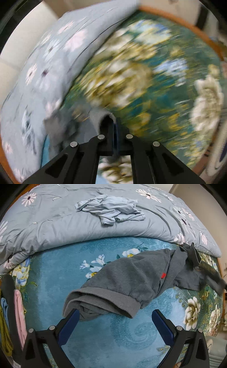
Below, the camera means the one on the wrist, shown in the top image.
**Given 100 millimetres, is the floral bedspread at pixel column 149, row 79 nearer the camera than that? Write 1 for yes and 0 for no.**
0

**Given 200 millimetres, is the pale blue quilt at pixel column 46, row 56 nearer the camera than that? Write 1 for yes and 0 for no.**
0

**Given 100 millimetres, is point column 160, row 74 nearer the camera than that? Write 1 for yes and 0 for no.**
0

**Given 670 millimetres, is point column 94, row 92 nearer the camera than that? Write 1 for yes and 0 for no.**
1

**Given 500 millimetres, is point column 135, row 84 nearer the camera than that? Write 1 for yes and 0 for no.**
1

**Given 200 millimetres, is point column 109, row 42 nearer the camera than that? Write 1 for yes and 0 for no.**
0

